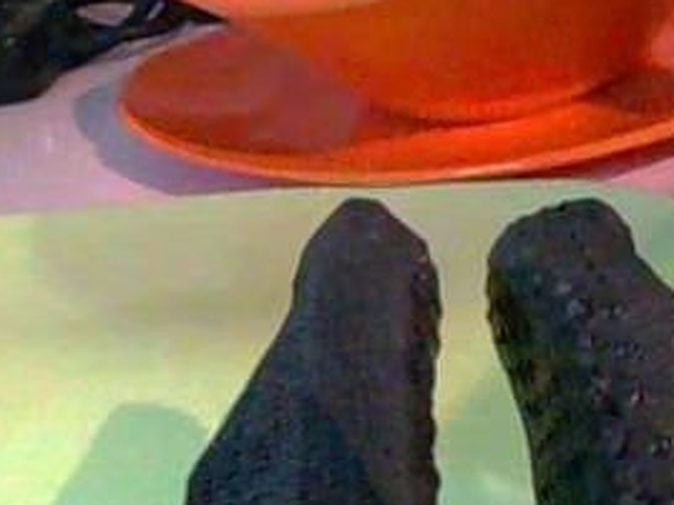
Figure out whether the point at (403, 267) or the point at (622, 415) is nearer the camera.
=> point at (622, 415)
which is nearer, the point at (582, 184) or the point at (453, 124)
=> point at (582, 184)
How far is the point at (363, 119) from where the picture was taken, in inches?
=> 11.5
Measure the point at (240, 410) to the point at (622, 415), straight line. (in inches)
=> 1.1
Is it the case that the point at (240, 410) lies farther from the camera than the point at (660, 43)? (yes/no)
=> No.
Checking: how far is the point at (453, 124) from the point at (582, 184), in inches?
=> 2.6
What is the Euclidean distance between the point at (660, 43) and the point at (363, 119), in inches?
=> 3.5
